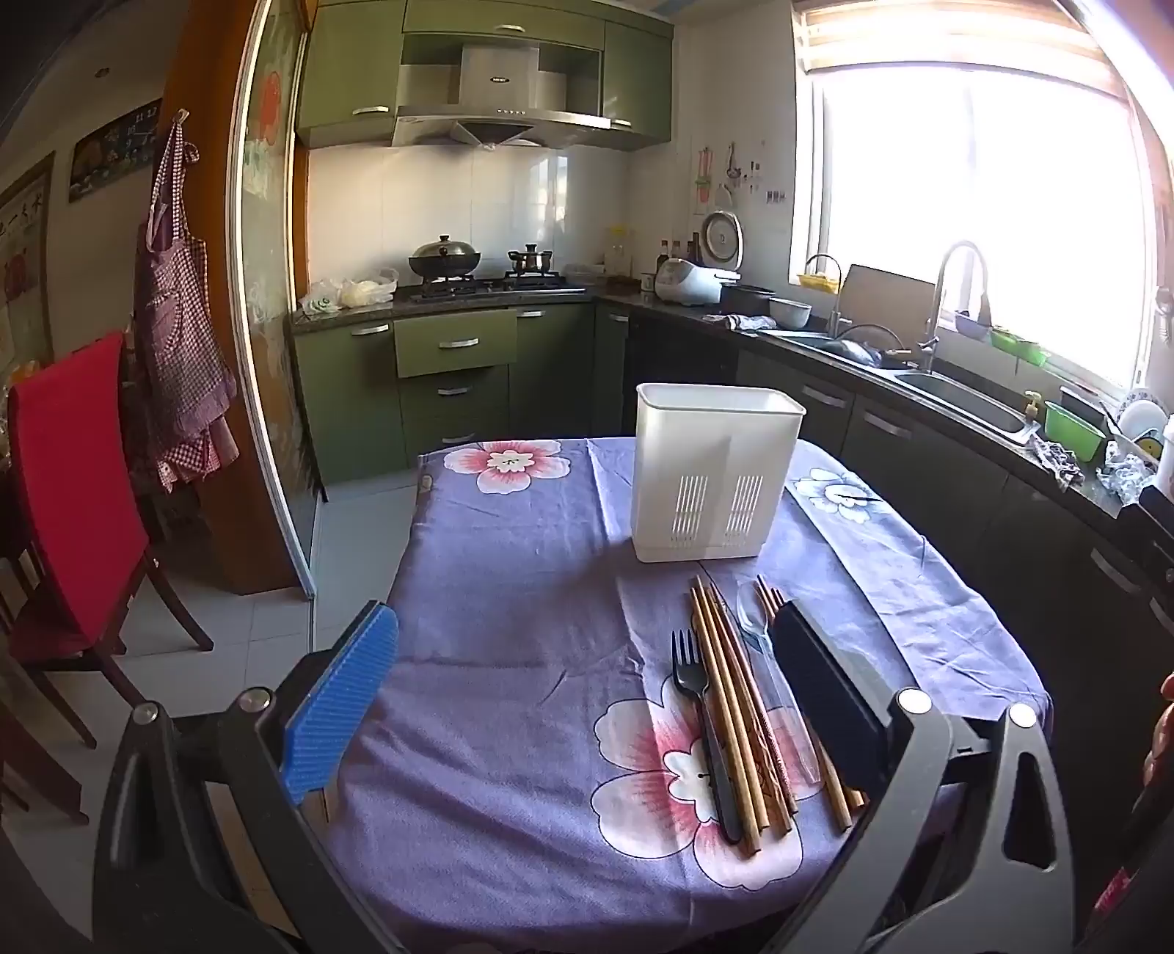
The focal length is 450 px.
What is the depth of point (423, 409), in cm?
175.4
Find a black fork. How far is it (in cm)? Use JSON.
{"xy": [690, 677], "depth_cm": 29.9}
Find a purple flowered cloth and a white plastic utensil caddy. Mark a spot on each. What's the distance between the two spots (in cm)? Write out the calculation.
Purple flowered cloth: pixel (523, 789), depth: about 22.2 cm
White plastic utensil caddy: pixel (715, 448), depth: about 35.8 cm
Gap in the image plane: about 25.5 cm
Depth gap = 35.8 - 22.2 = 13.6 cm
Straight-line distance = sqrt(gap in the image plane^2 + depth gap^2) = sqrt(25.5^2 + 13.6^2) = 28.9 cm
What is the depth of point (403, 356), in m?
1.52
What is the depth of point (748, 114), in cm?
138.3
